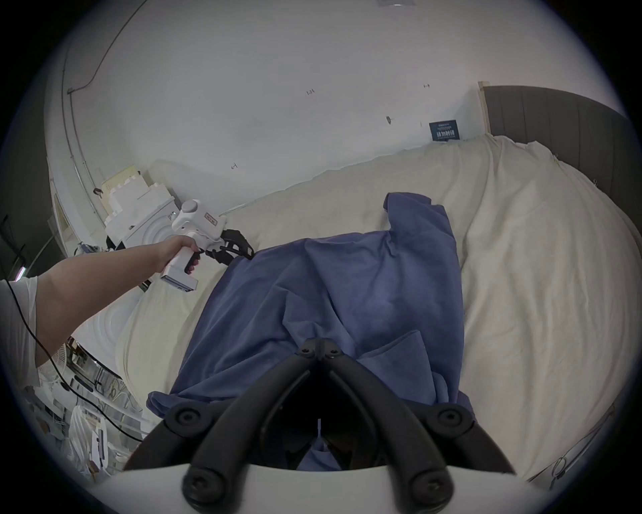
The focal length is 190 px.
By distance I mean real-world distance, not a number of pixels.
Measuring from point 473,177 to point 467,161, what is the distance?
0.153 m

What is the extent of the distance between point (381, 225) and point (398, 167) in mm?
397

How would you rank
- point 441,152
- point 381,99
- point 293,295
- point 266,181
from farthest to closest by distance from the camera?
1. point 266,181
2. point 381,99
3. point 441,152
4. point 293,295

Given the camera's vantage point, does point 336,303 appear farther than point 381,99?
No

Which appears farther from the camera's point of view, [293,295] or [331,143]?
[331,143]

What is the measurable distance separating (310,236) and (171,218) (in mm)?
1312

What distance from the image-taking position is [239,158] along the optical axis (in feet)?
3.419

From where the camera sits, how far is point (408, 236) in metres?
0.290

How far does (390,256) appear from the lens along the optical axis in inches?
11.46

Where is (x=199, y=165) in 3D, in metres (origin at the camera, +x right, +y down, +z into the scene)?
(-0.876, -0.663, 1.086)

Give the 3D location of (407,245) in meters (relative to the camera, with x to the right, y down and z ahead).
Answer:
(0.137, -0.018, 0.284)

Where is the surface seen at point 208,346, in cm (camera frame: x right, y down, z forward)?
(-21.4, 16.8, 29.5)

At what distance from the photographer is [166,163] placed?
107.3 centimetres

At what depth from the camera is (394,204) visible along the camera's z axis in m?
0.331

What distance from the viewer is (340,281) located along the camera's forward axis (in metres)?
0.289

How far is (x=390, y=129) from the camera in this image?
827 mm

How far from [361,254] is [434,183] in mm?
319

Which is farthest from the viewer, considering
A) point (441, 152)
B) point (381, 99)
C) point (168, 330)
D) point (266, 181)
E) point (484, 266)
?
point (266, 181)

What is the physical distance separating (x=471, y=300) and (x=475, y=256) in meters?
0.080

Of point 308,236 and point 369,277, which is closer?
point 369,277

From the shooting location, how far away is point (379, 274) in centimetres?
27.4

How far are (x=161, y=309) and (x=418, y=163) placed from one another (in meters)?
1.084

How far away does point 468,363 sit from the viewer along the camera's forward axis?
0.469ft
